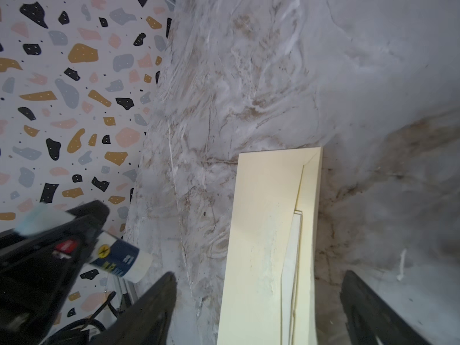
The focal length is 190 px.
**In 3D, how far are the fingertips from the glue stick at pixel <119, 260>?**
5.6 inches.

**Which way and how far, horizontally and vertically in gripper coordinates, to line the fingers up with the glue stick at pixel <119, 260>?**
Left by 4.7 inches, down by 2.1 inches.

